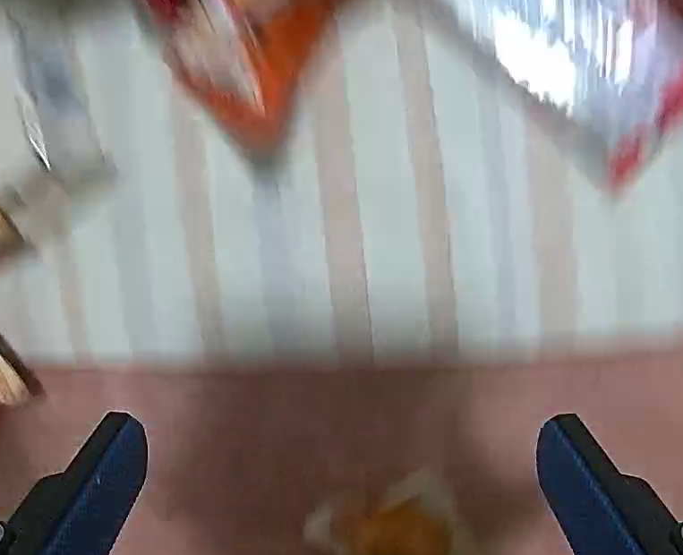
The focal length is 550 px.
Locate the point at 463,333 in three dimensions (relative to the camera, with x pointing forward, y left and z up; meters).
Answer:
(0.210, -0.047, -0.022)

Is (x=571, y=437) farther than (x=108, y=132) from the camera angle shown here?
No

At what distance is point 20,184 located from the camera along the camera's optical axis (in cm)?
24.0

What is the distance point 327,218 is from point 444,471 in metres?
0.12

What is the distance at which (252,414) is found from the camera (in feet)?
0.78

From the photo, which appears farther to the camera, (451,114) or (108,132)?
(108,132)

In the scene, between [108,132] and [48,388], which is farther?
[48,388]

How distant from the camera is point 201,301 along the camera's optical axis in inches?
9.23

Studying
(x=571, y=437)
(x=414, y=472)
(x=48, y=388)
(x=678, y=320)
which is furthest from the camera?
(x=48, y=388)

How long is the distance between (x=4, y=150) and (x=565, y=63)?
0.26m

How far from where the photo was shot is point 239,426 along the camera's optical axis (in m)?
0.24

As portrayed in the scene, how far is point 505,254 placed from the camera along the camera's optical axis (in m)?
0.20

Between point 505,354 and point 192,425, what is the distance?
0.473 ft

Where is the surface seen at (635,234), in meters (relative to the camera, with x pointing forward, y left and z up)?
(0.188, -0.111, 0.016)

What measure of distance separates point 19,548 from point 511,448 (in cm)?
19.2

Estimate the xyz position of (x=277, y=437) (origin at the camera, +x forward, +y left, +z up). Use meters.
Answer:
(0.236, 0.028, -0.070)

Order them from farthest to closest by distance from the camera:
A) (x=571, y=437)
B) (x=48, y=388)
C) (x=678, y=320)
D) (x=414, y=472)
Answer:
1. (x=48, y=388)
2. (x=414, y=472)
3. (x=678, y=320)
4. (x=571, y=437)

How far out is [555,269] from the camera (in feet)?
0.65

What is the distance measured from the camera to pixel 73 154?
0.24 meters

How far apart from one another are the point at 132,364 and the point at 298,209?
0.11m

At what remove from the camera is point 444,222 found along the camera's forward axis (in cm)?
20.5

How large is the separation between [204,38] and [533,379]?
0.18m

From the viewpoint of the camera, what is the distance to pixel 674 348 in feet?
0.63
